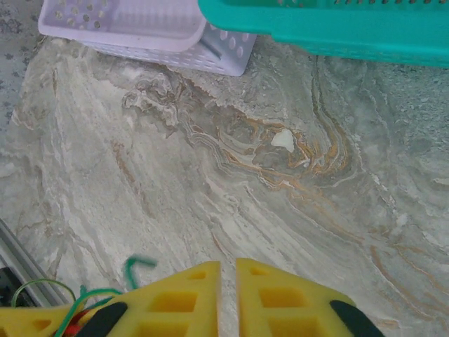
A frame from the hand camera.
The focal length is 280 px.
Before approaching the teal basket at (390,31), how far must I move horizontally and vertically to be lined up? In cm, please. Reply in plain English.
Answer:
Depth aside, aligning with the teal basket needs a move of 6.5 cm to the right and 7.5 cm up.
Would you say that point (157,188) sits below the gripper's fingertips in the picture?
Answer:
No.
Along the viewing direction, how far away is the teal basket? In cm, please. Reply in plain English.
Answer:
In this image, the depth of the teal basket is roughly 10.8 cm.
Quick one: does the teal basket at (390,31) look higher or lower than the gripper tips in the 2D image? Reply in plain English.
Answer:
In the 2D image, the teal basket at (390,31) appears higher than the gripper tips.
